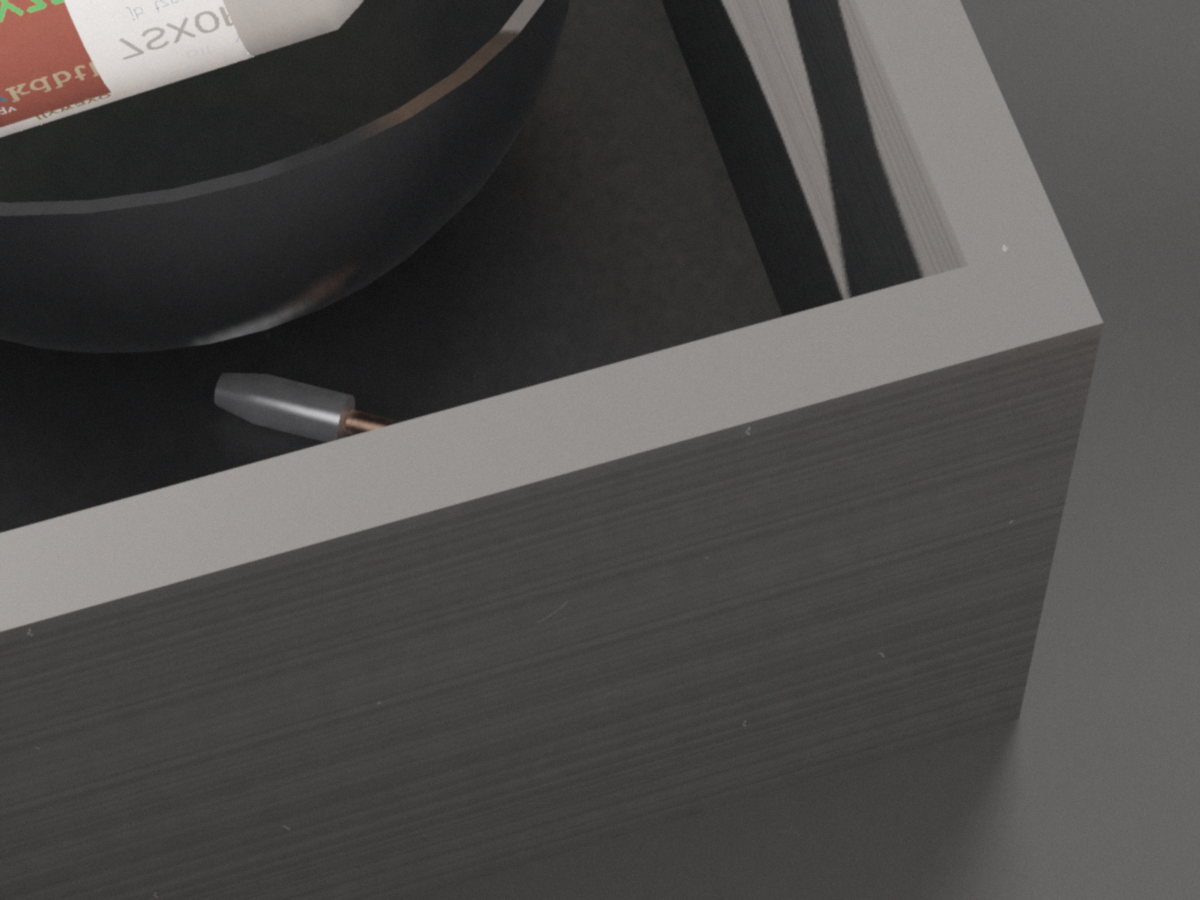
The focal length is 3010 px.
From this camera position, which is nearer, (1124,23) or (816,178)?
(816,178)

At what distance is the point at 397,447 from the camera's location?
0.360m

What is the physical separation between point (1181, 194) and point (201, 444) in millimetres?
171

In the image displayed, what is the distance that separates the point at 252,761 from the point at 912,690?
0.104 m

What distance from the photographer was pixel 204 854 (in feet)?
1.385

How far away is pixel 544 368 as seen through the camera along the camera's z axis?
1.639 ft

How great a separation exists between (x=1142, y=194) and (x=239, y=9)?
183mm

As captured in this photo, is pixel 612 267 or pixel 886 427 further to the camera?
pixel 612 267

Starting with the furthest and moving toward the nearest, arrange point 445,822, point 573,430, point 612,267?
1. point 612,267
2. point 445,822
3. point 573,430

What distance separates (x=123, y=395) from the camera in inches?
19.68

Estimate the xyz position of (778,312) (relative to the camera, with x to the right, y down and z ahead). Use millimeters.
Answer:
(30, -23, 503)

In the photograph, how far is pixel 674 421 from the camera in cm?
36.0

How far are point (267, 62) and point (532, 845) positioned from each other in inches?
6.05

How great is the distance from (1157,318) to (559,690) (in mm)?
146

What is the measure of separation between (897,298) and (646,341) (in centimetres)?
13.7

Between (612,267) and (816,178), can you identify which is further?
(612,267)

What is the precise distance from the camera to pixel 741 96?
1.590 ft

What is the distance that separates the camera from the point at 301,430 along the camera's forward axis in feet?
1.607

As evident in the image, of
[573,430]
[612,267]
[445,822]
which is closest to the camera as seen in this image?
[573,430]

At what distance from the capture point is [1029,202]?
37.3 centimetres

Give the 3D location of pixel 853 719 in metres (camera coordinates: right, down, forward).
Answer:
(0.038, 0.040, 0.450)

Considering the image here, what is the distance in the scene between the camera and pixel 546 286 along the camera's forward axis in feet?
1.664

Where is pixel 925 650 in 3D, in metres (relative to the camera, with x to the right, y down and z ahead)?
(0.047, 0.029, 0.435)
